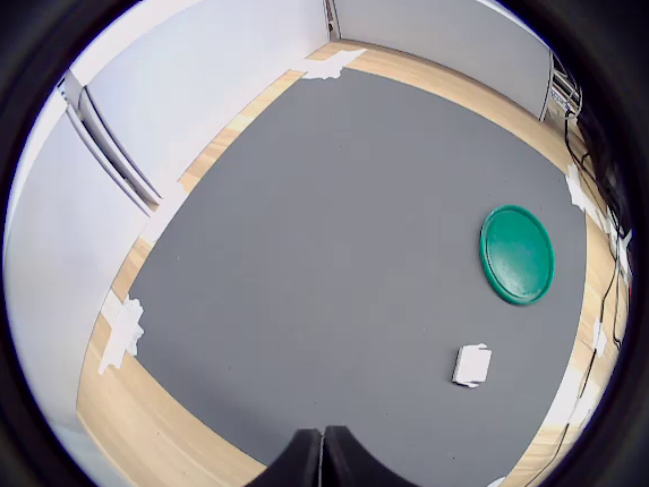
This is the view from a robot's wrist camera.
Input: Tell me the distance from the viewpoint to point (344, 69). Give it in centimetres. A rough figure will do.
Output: ~34 cm
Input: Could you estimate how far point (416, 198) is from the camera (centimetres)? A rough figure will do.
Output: ~24 cm
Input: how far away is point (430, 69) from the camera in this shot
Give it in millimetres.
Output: ~330 mm
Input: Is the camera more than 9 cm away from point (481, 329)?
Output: Yes
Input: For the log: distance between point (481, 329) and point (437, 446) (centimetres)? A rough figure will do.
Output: ~9 cm
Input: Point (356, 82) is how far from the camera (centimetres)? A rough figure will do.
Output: ~32 cm
